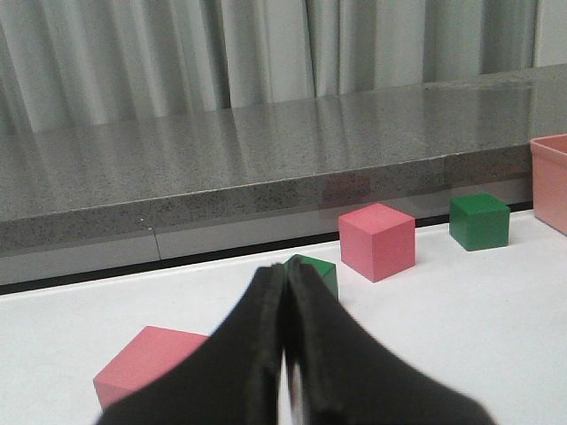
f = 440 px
How much extra distance from the camera does pixel (306,25) have compared with pixel (405,290)?

58.3 cm

Can you tell me which is farther away, pixel (313,359) or pixel (313,273)?

pixel (313,273)

Using depth, how far is pixel (500,258) from pixel (306,25)?

74.7 cm

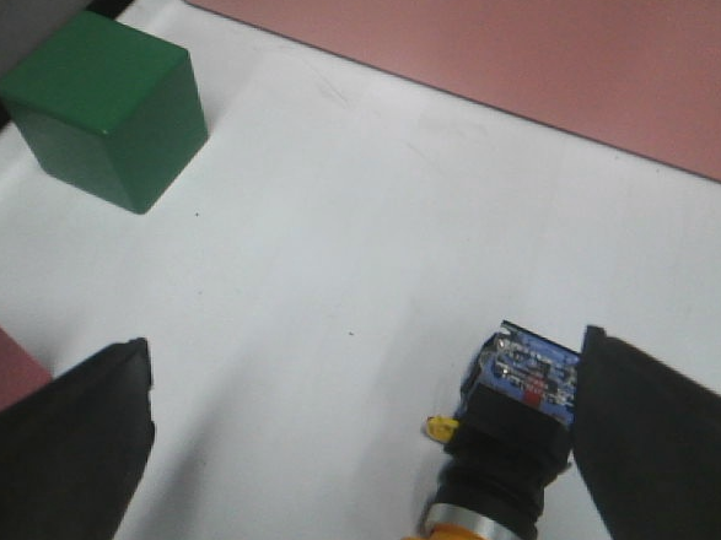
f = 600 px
How much extra distance from the camera does pixel (205,161) have compared with pixel (555,523)?

5.5 cm

Can you tell me which is farther away, pixel (396,41) or pixel (401,384)?

pixel (396,41)

Using depth, how far is pixel (396,41) from pixel (205,161)?

10.0 cm

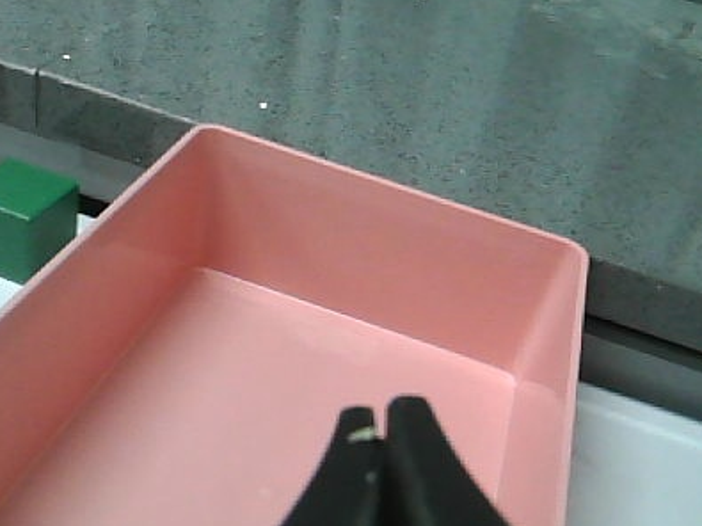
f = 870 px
How much extra distance from the camera does pixel (532,18) have compared with pixel (516,230)?

34.5 cm

Can you tell me which is farther away, pixel (290,189) or pixel (89,34)?

pixel (89,34)

Using depth, how far is pixel (89,34) from pixel (290,189)?

19.9 cm

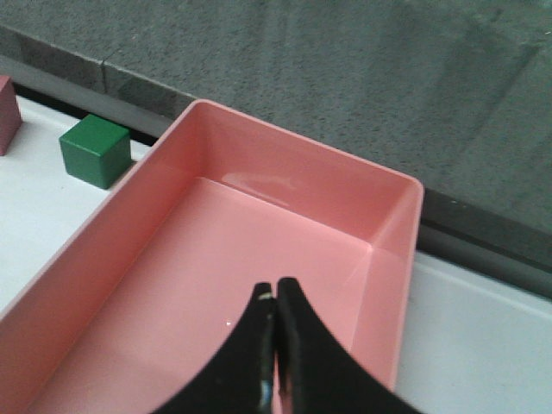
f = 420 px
How much extra distance from the camera does pixel (450,376) have compared with pixel (160,380)?

5.8 cm

Can you tell me which is farther away, pixel (65,302) or pixel (442,259)?

pixel (442,259)

Using depth, how far is pixel (377,118) from pixel (160,380)?

33.9 cm

